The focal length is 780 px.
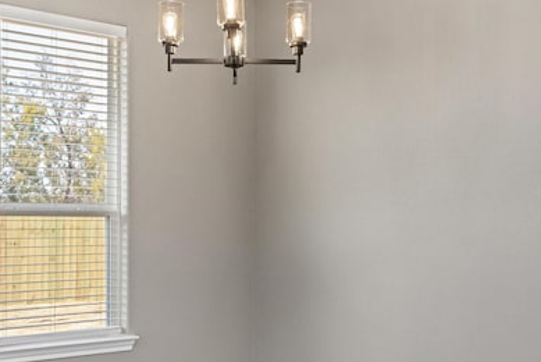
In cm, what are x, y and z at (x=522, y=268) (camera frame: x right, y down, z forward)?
(114, 39, 358)

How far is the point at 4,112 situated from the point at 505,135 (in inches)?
95.5

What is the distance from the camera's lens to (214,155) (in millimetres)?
4769

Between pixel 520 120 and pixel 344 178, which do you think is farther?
pixel 344 178

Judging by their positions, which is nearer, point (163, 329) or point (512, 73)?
point (512, 73)

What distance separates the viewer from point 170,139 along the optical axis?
456 cm

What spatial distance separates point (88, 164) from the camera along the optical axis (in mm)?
4214

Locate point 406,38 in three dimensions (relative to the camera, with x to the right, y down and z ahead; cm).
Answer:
(71, -74, 414)

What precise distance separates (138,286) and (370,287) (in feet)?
4.23

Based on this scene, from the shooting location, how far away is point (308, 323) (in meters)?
4.56

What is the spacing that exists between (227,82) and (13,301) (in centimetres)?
186

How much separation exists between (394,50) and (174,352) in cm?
210

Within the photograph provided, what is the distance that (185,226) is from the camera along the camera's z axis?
4.60 meters

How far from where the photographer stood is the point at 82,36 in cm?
422

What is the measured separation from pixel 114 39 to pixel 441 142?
6.09 ft

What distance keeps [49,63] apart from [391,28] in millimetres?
1806

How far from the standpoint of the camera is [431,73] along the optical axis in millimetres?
4022

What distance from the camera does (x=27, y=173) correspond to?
13.0 ft

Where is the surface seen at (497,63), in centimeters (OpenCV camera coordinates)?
(106, -55, 374)

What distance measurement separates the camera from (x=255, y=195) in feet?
16.3

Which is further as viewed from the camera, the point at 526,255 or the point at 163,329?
the point at 163,329
